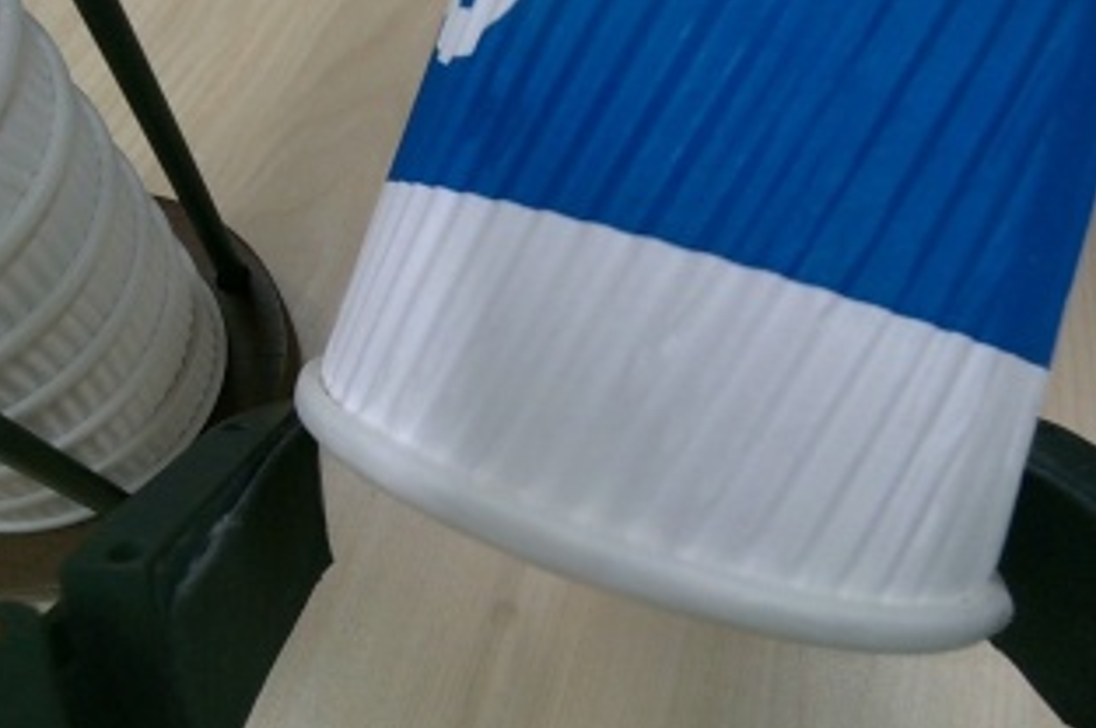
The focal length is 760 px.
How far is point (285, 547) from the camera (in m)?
0.084
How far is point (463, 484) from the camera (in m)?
0.073
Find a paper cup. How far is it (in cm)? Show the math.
Position in the image: (688, 362)
Endpoints: (392, 171), (1054, 324)
Span in the image = sqrt((1054 - 392)**2 + (324 - 171)**2) = 679 px
True span ~ 6.4 cm
Distance = focal length * true span / span in the image = 760 * 6.4 / 679 = 7.2 cm
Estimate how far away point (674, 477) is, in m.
0.070
